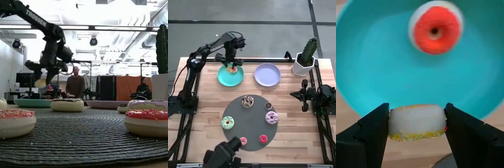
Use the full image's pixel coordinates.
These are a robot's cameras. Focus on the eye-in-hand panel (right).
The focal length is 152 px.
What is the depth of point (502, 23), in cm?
13.4
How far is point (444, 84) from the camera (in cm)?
18.5
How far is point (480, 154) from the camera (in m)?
0.063
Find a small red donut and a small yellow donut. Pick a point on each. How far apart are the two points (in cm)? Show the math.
Small red donut: pixel (435, 28), depth ~ 13.1 cm
Small yellow donut: pixel (416, 122), depth ~ 8.7 cm
Gap across the image ~ 7.4 cm
Depth gap = 13.1 - 8.7 = 4.4 cm
Distance = sqrt(gap across the image**2 + depth gap**2) = sqrt(7.4**2 + 4.4**2) = 8.6 cm
